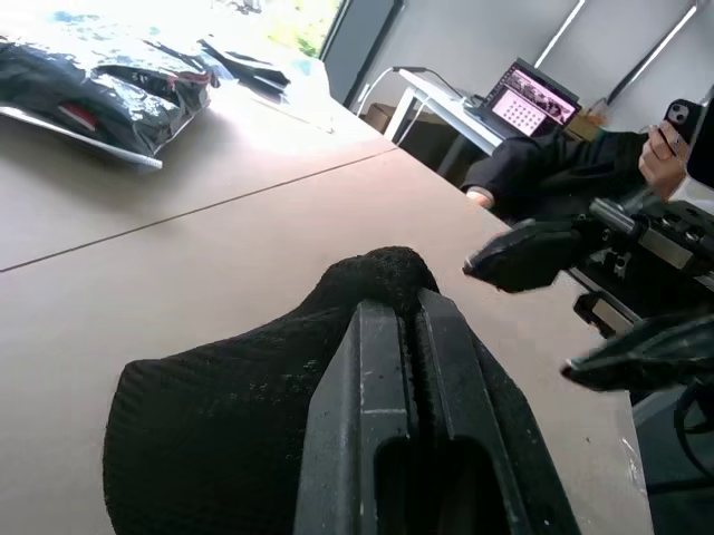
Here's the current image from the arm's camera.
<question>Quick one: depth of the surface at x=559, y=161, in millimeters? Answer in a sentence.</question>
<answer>The distance between the lens and the surface at x=559, y=161 is 1097 mm.</answer>
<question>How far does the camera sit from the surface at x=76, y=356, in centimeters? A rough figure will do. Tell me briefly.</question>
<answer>The surface at x=76, y=356 is at a depth of 19 cm.</answer>
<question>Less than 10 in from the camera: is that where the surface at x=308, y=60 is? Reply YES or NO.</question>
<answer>NO.</answer>
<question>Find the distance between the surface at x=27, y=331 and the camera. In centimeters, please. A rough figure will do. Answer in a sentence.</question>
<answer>The z-distance from the camera to the surface at x=27, y=331 is 18 cm.</answer>
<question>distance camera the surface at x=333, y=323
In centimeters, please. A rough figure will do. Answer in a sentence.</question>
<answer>The camera is separated from the surface at x=333, y=323 by 10 cm.</answer>
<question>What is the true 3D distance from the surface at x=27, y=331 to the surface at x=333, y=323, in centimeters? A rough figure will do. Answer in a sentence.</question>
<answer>The vector from the surface at x=27, y=331 to the surface at x=333, y=323 has a length of 16 cm.</answer>
